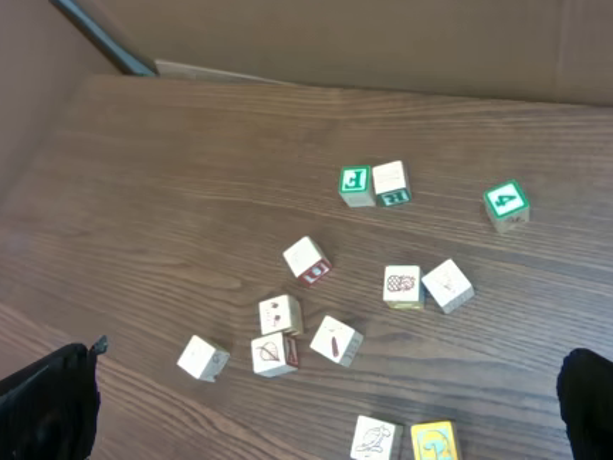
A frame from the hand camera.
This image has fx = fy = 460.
If someone behind the camera can't find the pale cube at <335, 341>, should I say check to the left or right of the yellow cube at <433, 437>? Answer: left
For the pale cube at <335, 341> to have a larger x coordinate than the yellow cube at <433, 437>, which way must the x-axis increase across the image: right or left? Answer: left
Working up from the photo's lower edge, would the pale cube at <335, 341> be met later than the turtle drawing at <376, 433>? Answer: yes
